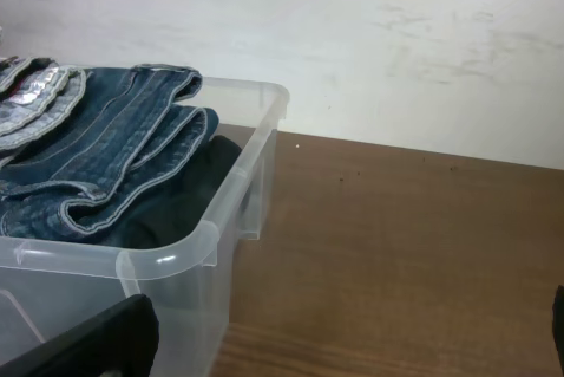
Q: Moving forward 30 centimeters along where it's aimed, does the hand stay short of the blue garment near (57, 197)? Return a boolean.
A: false
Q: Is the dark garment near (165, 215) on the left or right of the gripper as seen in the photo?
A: Should be left.
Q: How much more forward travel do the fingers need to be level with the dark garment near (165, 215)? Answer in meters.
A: 0.147 meters in the pointing direction.
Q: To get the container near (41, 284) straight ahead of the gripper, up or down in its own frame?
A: In gripper coordinates, the vertical direction toward the container near (41, 284) is down.
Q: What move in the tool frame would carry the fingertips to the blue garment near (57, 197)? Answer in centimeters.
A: You'd move 15.9 centimeters to the left, 2.9 centimeters down and 11.6 centimeters forward.
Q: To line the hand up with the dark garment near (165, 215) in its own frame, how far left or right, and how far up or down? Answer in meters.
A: The alignment correction needed for the dark garment near (165, 215) in the gripper's frame is 0.116 meters to the left and 0.059 meters down.
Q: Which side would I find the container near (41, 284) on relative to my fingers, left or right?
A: Left, that's it.
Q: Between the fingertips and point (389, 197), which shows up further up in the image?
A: In the image, point (389, 197) appears further up.
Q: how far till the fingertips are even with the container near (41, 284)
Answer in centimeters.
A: Approx. 7.1 centimeters.
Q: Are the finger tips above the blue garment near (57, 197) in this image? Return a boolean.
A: False.
